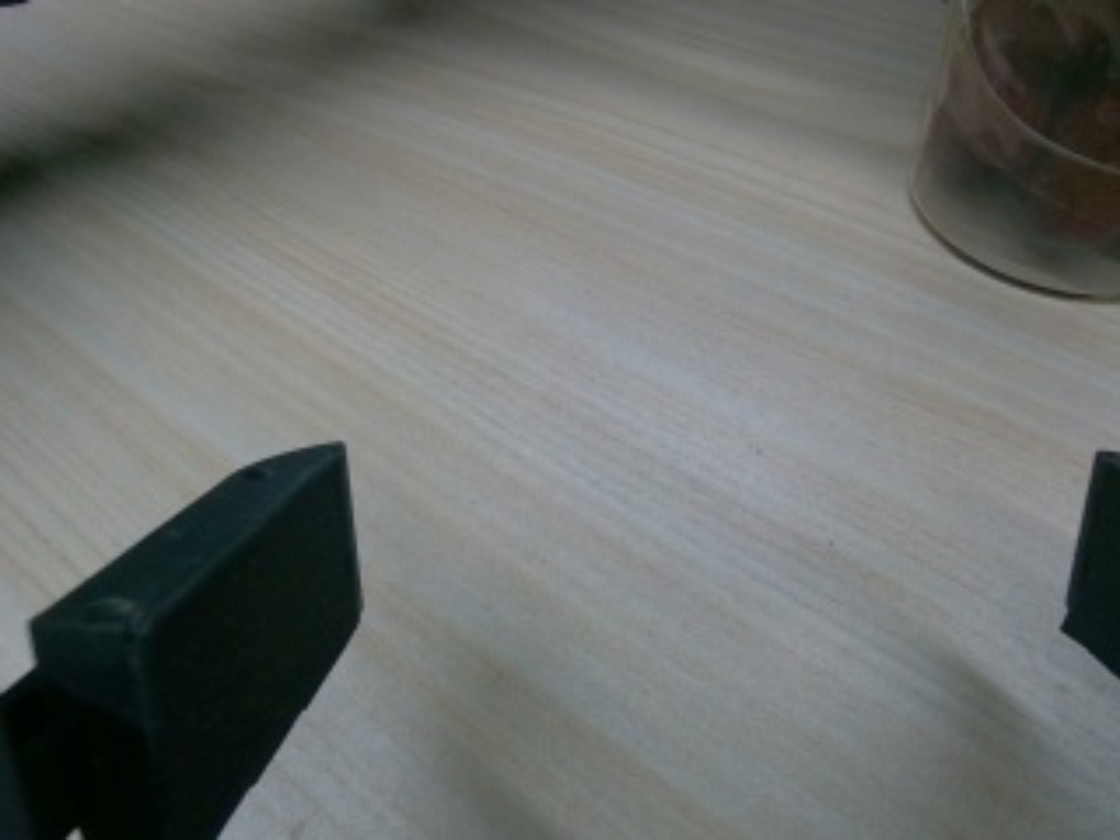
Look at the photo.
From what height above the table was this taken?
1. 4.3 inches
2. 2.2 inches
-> 1.
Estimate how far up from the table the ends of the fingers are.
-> 0.6 inches
